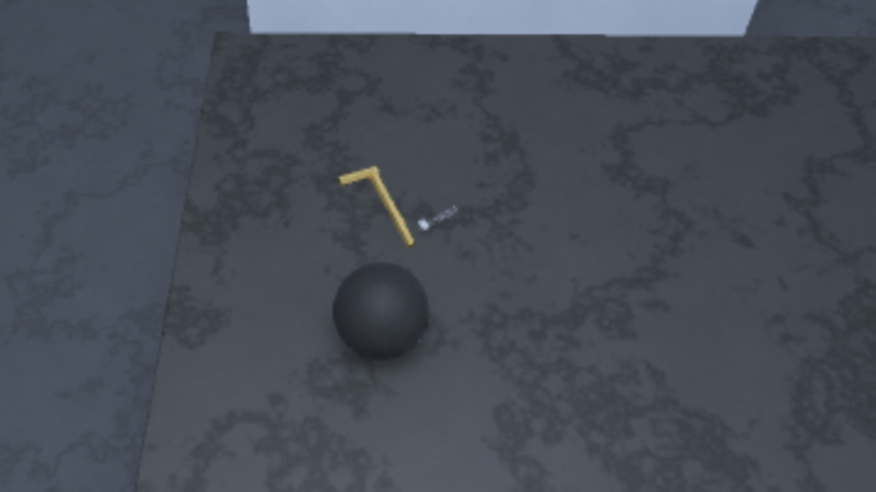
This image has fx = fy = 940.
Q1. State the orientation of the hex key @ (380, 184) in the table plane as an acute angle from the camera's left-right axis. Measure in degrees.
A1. 66°

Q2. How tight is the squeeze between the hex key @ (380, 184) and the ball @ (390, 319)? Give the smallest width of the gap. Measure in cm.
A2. 5.3 centimeters

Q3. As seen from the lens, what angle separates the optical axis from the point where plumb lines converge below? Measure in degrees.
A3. 38°

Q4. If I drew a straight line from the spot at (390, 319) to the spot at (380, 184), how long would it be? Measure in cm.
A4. 16.9 centimeters

